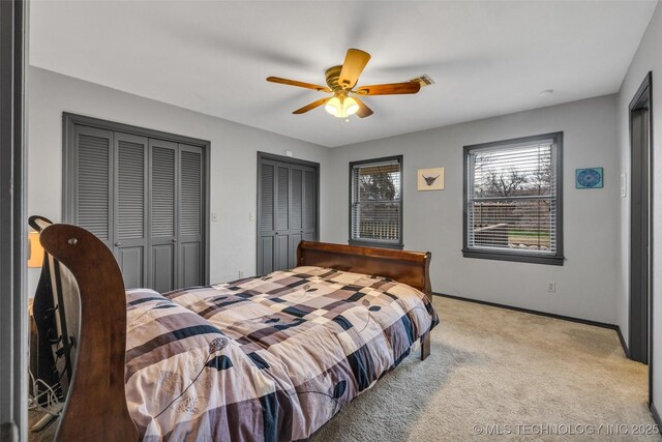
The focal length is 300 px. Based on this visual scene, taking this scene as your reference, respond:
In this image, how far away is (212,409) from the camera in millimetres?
1055

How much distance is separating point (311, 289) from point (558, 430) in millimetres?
1734

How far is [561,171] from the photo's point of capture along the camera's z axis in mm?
3479

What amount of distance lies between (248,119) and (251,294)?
8.65 feet

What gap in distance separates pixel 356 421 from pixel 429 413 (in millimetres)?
468

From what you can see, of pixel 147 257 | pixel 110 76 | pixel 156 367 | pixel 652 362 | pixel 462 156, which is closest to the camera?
pixel 156 367

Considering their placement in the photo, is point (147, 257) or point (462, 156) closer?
point (147, 257)

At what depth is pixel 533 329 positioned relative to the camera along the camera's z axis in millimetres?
3180

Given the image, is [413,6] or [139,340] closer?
[139,340]

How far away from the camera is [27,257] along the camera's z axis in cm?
46

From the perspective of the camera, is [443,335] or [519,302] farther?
[519,302]

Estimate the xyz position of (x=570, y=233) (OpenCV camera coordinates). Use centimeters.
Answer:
(270, 14, 343)

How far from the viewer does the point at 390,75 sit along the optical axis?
276cm

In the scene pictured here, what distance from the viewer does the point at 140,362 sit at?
112 centimetres

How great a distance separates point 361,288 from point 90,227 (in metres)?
2.72

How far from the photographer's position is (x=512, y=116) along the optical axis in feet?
12.5

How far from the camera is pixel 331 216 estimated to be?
573cm

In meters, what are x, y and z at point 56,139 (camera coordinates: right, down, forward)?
(-2.47, -0.74, 2.74)

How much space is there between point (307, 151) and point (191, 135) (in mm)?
2049

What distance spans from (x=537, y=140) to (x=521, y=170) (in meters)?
0.38

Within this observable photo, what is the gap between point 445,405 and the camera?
1.96 meters

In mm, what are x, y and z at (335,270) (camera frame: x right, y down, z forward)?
(47, 498, 3051)

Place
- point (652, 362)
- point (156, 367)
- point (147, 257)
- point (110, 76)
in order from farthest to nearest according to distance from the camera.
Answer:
point (147, 257) → point (110, 76) → point (652, 362) → point (156, 367)
